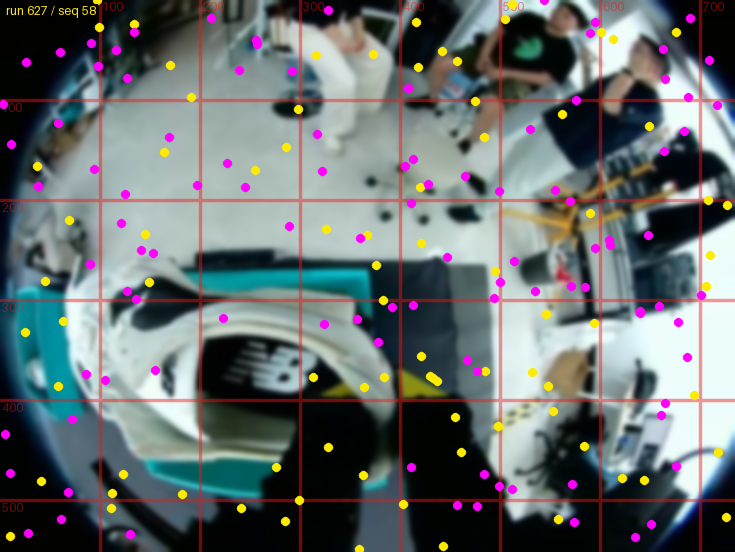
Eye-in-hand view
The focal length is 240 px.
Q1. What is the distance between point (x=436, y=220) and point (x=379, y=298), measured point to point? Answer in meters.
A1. Around 1.147 meters, point to point.

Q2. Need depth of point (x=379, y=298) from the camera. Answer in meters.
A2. Close to 0.431 meters.

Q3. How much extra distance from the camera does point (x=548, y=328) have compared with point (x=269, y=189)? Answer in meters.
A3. About 0.379 meters.

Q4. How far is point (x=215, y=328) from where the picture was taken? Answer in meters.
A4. 0.078 meters, roughly.

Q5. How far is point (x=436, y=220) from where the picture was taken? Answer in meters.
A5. Close to 1.446 meters.

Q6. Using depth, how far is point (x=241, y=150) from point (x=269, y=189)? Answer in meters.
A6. Roughly 0.379 meters.

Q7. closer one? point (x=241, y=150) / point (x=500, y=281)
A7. point (x=241, y=150)

